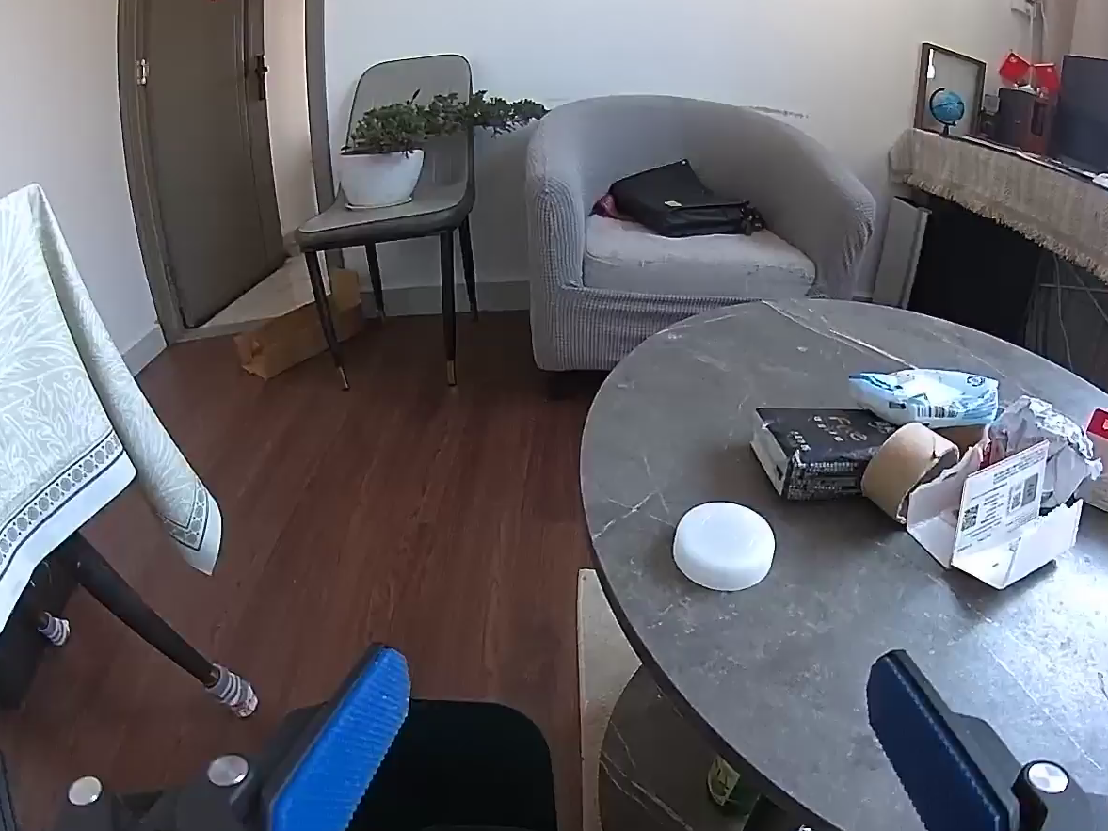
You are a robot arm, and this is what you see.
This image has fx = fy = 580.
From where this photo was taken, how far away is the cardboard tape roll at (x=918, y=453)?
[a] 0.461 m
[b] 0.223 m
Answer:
b
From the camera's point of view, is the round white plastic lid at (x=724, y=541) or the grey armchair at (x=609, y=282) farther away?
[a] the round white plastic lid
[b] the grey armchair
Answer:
b
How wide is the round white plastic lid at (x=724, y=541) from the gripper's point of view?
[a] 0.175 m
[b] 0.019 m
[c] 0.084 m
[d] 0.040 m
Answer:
d
